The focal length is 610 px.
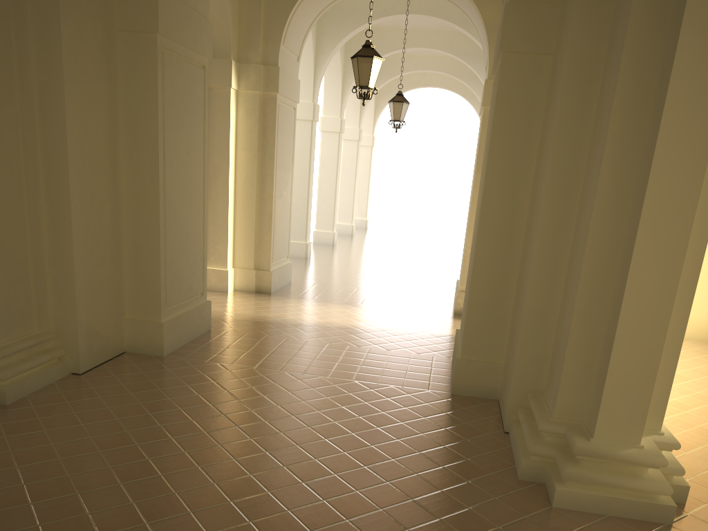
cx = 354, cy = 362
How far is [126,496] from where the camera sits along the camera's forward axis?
4302 mm

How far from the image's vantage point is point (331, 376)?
23.6 ft

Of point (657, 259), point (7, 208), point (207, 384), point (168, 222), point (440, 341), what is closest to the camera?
point (657, 259)

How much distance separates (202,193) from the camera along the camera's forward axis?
8054 millimetres

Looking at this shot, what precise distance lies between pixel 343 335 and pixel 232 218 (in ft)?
12.4

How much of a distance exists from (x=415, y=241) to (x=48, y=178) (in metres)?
18.9

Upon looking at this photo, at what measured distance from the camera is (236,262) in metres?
11.6

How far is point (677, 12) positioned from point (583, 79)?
1.07 meters

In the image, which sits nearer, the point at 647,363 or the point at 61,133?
the point at 647,363

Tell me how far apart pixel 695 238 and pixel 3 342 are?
611 centimetres

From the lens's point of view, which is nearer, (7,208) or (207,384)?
(7,208)

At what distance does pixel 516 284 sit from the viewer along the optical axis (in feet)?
21.3

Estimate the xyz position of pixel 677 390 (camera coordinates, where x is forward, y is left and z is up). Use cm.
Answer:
(778, -416, -36)

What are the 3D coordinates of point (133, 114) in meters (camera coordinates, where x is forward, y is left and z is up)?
(6.70, 2.44, 2.74)

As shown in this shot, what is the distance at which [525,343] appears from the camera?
570 cm

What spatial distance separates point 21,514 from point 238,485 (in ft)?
4.76

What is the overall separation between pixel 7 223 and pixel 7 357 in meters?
1.26

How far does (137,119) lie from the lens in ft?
22.0

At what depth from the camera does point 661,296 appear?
434cm

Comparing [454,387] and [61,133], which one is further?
[454,387]

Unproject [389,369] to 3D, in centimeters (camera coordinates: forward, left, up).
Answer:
(765, -45, -9)

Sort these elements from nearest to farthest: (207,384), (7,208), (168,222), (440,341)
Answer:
(7,208)
(207,384)
(168,222)
(440,341)

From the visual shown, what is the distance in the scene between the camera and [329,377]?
282 inches
